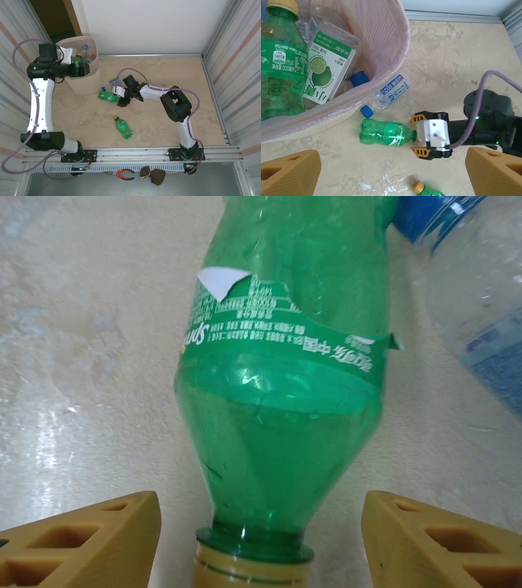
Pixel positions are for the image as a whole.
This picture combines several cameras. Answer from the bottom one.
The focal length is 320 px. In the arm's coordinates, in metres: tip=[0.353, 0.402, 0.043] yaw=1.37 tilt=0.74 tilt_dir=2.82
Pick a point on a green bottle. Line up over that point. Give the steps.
Green bottle: at (277, 401)
Where the gripper would land: (261, 506)
Gap right in the image ≈ 0.001 m
Gap up in the image ≈ 0.024 m
Image right, in the arm's axes = (cos(yaw), sin(yaw)) = (cos(1.37), sin(1.37)) = (0.199, 0.980)
Image up, in the arm's axes = (-sin(yaw), cos(yaw)) = (-0.980, 0.199)
Move = gap right × image right + gap up × image up = 0.001 × (0.199, 0.980) + 0.024 × (-0.980, 0.199) = (-0.023, 0.006) m
New position = tip + move = (0.353, 0.402) + (-0.023, 0.006) = (0.330, 0.408) m
Distance to move = √((-0.023)² + 0.006²) = 0.024 m
Already lined up (within 0.02 m)? 0.024 ≥ 0.02, so no
